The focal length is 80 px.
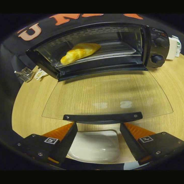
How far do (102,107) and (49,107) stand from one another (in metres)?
0.192

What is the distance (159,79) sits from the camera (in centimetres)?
19.7

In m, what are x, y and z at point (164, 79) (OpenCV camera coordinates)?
(0.230, -0.048, 0.189)

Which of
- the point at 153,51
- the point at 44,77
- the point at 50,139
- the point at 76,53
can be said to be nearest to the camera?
the point at 50,139

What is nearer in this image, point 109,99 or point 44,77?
point 109,99

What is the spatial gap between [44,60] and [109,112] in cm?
25.8

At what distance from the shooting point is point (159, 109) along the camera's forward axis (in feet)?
0.513

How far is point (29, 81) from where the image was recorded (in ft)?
1.503

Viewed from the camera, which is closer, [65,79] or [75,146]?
[75,146]

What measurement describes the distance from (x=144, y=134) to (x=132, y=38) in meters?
0.265

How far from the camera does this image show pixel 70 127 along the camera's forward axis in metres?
0.128

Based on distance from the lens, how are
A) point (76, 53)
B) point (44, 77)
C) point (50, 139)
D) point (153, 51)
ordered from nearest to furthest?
point (50, 139)
point (153, 51)
point (76, 53)
point (44, 77)

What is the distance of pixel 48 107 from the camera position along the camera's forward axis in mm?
271

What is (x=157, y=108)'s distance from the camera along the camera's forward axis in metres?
0.159

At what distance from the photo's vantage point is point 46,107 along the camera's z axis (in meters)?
0.273

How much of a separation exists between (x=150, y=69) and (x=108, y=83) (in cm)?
16.0

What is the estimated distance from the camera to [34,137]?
0.071 meters

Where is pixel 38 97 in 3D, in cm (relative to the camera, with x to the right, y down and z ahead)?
(-24.2, 2.6, 32.2)

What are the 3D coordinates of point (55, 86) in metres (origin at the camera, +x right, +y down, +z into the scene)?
(-0.143, -0.025, 0.310)

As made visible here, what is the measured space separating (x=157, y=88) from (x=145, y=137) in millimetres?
188

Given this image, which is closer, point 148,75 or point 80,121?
point 80,121

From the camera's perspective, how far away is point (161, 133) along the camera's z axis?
0.066m

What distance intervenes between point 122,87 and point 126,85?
0.036 feet
